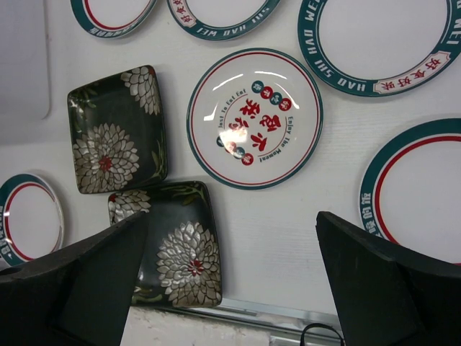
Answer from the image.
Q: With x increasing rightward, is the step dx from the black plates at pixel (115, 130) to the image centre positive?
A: Yes.
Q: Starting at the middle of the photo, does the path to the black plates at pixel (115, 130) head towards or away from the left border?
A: Towards.
